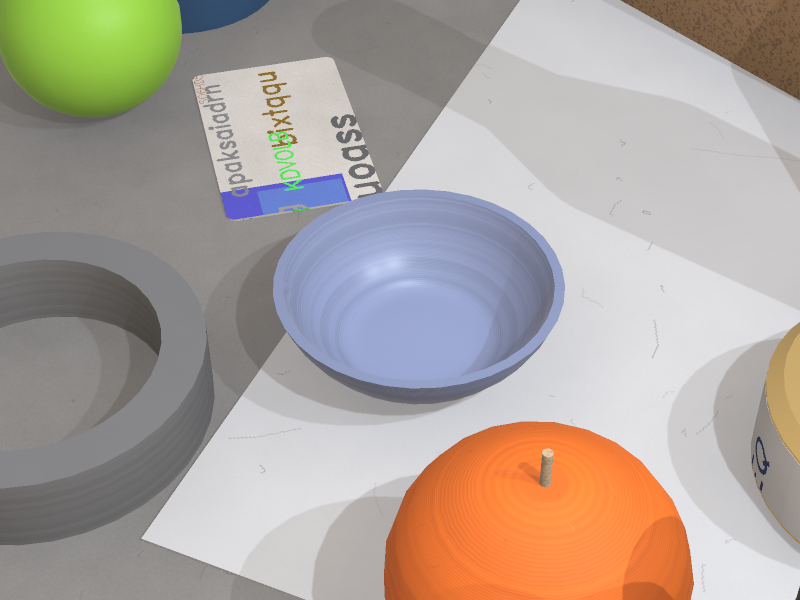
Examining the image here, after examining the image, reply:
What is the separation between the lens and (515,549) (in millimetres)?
322

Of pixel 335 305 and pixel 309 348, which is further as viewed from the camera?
pixel 335 305

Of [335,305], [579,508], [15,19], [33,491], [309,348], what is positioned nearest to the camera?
[579,508]

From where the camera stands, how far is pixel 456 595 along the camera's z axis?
324 mm

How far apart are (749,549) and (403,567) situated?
0.367ft

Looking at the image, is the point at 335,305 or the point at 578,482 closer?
the point at 578,482

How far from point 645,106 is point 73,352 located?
22.6cm

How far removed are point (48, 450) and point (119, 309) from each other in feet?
0.237

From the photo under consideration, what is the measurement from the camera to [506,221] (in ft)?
1.506

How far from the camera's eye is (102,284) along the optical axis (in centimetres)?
45.5

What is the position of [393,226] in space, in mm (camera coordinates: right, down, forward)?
(-2, -23, 469)

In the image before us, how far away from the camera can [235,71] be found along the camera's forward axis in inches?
22.17

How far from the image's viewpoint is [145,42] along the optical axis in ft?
1.682

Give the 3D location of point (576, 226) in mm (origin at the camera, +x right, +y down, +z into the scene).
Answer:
(59, -24, 497)

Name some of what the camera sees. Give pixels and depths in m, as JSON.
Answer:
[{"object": "card", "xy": [283, 139], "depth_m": 0.533}]

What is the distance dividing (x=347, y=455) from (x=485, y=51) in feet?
0.679

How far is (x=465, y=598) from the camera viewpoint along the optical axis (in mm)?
323

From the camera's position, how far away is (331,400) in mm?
441
